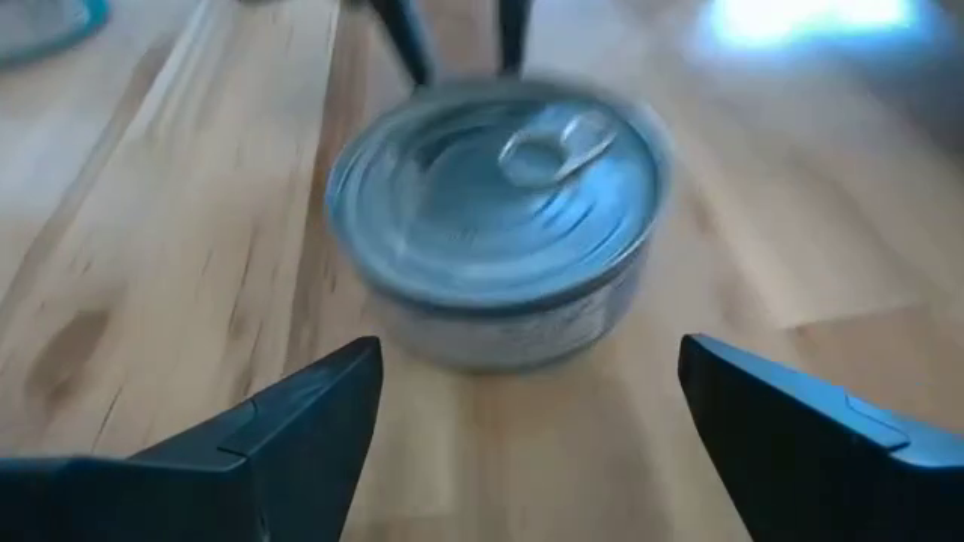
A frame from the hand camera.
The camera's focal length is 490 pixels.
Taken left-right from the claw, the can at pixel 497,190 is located 1 cm to the left.
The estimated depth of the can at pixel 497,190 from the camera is 12 cm.
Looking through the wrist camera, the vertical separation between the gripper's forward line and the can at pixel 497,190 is 3 cm up.
